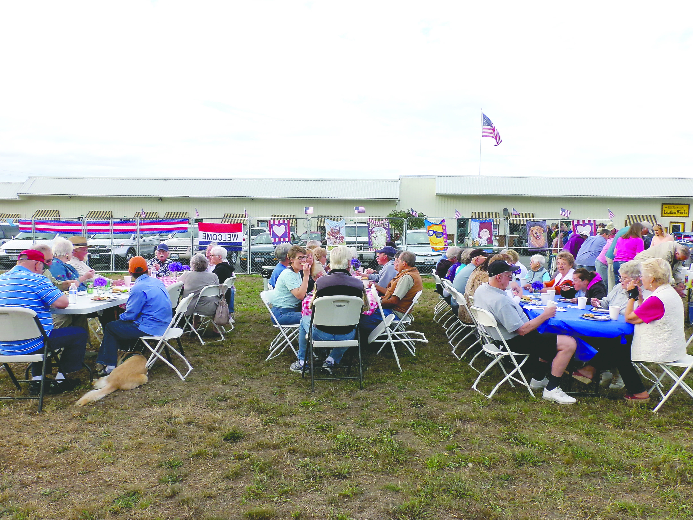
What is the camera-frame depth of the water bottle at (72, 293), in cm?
530.5
